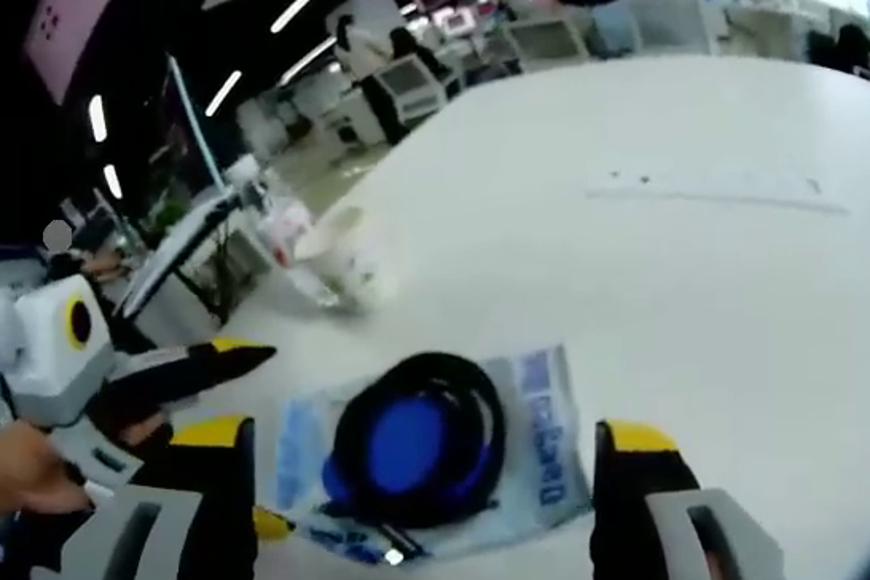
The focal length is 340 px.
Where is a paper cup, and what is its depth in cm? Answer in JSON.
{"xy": [333, 252], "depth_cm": 26.7}
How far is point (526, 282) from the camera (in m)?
0.250
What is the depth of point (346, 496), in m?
0.170
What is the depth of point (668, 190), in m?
0.238
